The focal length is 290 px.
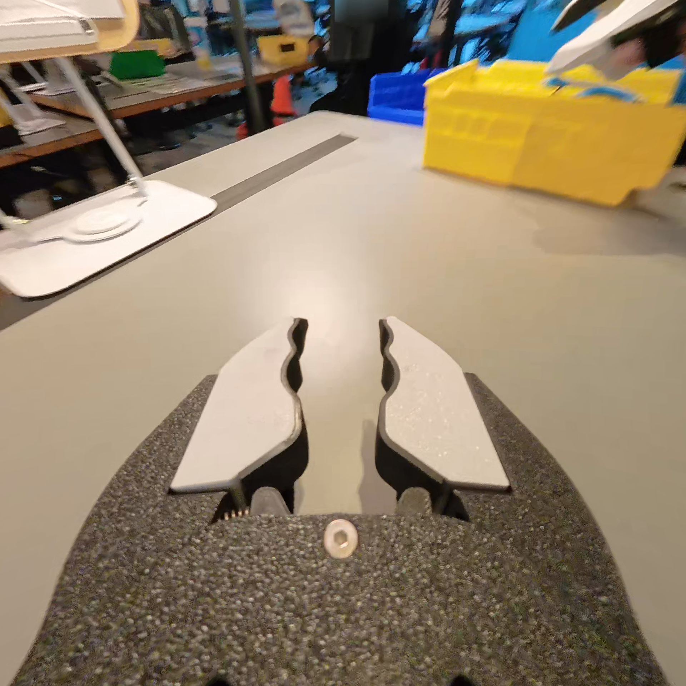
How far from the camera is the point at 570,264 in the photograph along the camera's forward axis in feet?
0.971

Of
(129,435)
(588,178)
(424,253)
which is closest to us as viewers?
(129,435)

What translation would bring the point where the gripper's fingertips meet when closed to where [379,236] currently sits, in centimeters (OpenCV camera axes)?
(4.3, -11.4, 19.1)

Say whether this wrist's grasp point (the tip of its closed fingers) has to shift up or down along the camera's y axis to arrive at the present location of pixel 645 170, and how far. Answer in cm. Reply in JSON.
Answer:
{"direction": "up", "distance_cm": 18.6}

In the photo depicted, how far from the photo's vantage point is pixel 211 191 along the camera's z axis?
41.4 centimetres

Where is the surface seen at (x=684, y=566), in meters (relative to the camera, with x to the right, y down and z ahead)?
(0.166, 0.109, 0.140)

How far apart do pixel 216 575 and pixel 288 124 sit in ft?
2.541

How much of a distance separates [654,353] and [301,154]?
54.0cm

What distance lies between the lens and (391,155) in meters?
0.496

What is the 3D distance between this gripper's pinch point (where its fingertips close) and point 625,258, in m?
0.342

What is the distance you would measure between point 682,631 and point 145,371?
33.0 centimetres

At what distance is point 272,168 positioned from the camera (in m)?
0.466

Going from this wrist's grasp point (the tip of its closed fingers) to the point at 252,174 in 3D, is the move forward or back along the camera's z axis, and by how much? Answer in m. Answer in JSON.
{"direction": "forward", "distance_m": 0.308}

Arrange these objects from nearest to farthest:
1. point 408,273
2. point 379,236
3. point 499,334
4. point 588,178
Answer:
point 499,334, point 408,273, point 379,236, point 588,178

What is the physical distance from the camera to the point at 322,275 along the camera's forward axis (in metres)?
0.289

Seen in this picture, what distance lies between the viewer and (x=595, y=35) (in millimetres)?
252

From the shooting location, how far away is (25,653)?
0.125 meters

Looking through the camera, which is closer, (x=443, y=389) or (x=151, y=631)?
(x=151, y=631)

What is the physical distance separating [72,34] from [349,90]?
2203 mm

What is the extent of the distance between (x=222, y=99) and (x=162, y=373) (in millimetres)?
2085

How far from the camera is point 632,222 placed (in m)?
0.346

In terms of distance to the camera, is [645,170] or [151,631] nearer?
[151,631]

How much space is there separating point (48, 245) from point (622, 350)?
22.26 inches

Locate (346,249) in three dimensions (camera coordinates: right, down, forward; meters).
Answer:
(0.004, -0.104, 0.318)

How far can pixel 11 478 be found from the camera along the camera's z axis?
17.0 centimetres

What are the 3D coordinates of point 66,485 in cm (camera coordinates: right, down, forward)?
(-16.0, 8.3, 16.7)

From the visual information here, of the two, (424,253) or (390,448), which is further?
(424,253)
